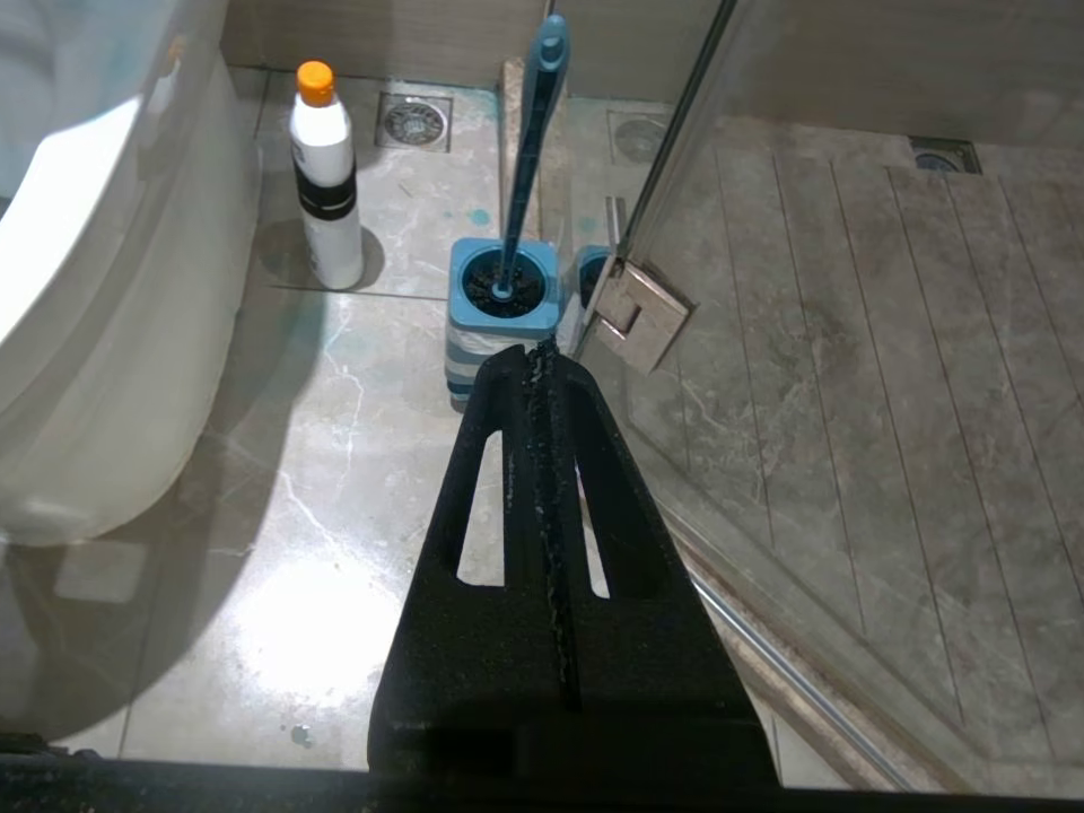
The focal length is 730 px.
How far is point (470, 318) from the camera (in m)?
0.603
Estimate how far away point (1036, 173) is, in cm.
30.2
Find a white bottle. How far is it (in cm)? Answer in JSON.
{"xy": [326, 188], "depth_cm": 65.1}
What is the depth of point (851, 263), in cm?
35.2
